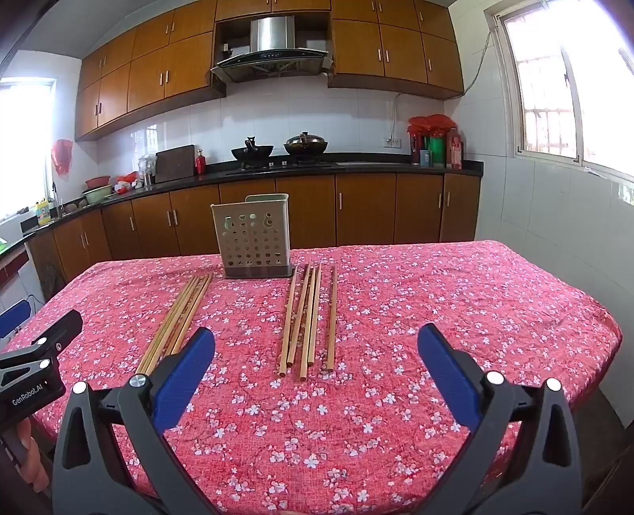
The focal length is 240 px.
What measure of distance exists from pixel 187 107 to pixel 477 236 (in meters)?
2.757

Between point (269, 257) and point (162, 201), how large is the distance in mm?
1491

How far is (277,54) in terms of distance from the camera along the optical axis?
1.231 meters

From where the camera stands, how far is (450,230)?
1683mm

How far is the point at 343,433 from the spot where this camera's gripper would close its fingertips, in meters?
0.126

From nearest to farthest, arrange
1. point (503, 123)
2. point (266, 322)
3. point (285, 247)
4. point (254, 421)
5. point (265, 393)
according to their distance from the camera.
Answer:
1. point (254, 421)
2. point (265, 393)
3. point (266, 322)
4. point (285, 247)
5. point (503, 123)

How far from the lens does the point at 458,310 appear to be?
31.8 cm

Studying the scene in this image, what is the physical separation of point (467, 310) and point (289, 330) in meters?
0.266

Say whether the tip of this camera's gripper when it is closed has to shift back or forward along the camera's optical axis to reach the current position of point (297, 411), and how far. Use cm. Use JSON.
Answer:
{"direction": "forward", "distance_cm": 6.6}

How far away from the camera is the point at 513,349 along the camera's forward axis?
22.5 cm

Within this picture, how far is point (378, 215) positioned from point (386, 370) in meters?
1.481

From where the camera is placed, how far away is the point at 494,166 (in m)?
1.360

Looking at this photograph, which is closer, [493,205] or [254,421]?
[254,421]

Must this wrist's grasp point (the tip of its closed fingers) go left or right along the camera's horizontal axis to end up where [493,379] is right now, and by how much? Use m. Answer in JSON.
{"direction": "right", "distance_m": 0.058}

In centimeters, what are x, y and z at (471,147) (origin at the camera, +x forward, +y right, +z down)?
(157.7, 128.0, -90.5)

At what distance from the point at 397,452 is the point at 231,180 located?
1.588 m

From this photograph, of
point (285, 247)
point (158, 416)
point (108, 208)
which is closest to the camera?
point (158, 416)

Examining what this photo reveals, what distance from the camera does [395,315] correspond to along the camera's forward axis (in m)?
0.321

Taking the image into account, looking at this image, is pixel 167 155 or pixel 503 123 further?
pixel 167 155

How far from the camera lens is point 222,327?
0.307 metres

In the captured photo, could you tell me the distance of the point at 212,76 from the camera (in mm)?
1343

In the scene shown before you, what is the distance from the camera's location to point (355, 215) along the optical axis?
160.6cm

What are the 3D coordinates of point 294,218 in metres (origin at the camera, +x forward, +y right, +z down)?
(1.585, -0.145, -0.257)

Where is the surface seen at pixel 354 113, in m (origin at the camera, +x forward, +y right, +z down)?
(1.834, 0.328, -1.245)

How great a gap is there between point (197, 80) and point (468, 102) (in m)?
2.153

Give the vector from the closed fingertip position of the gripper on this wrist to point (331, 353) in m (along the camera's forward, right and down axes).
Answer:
(0.132, 0.015, 0.071)

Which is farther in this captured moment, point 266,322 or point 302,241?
point 302,241
